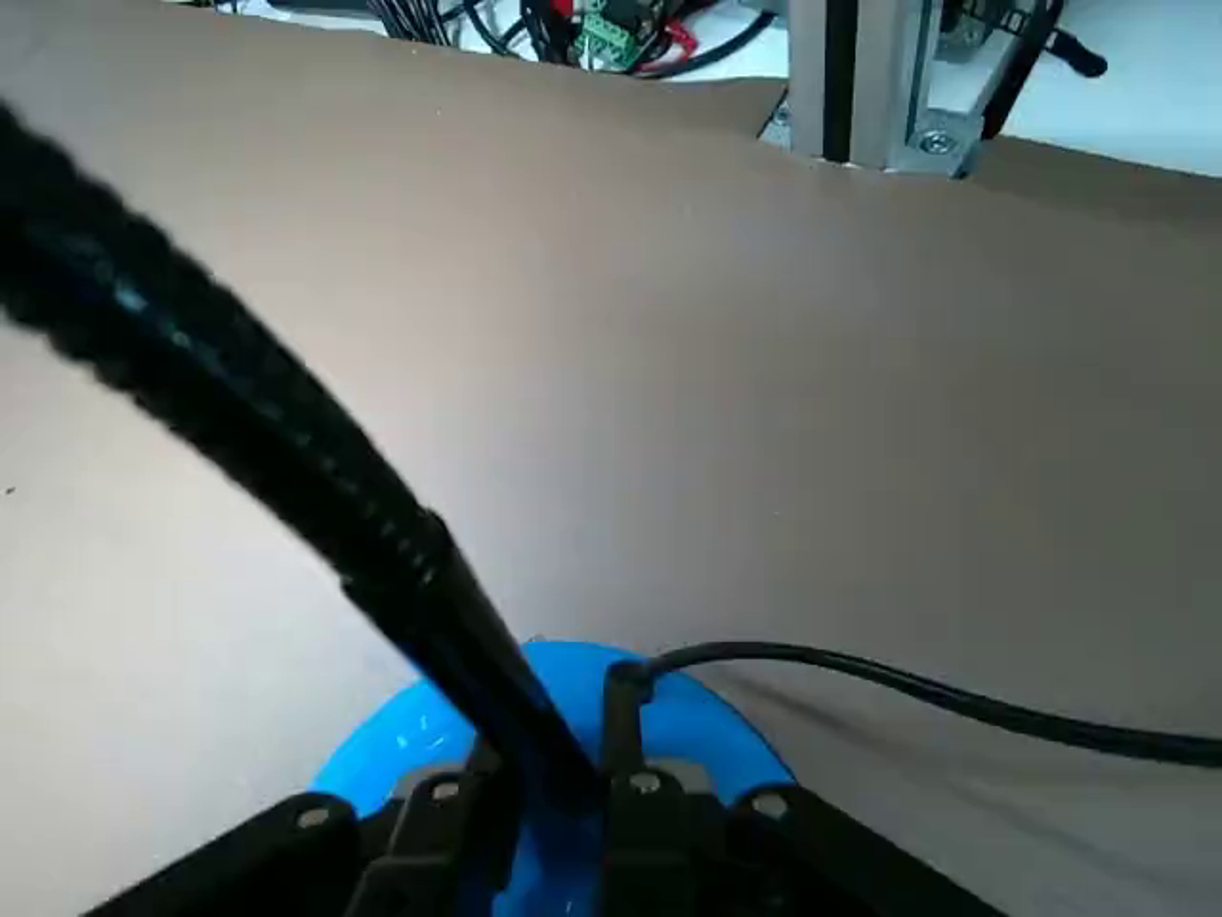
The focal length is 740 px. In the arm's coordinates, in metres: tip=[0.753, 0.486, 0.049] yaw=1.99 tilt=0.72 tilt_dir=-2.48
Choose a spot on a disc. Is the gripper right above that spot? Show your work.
Disc: at (711, 734)
Going straight down, the gripper lands at: (572, 720)
Gap right in the image ≈ 0.028 m
Gap up in the image ≈ 0.001 m
Image right, in the arm's axes = (cos(yaw), sin(yaw)) = (cos(1.99), sin(1.99)) = (-0.407, 0.913)
Image up, in the arm's axes = (-sin(yaw), cos(yaw)) = (-0.913, -0.407)
Move = gap right * image right + gap up * image up = 0.028 * (-0.407, 0.913) + 0.001 * (-0.913, -0.407) = (-0.012, 0.025) m
Goal = tip + move = (0.753, 0.486) + (-0.012, 0.025) = (0.741, 0.511) m
Distance to move = sqrt((-0.012)^2 + 0.025^2) = 0.028 m
Lined up (within 0.02 m)? 0.028 >= 0.02, so no
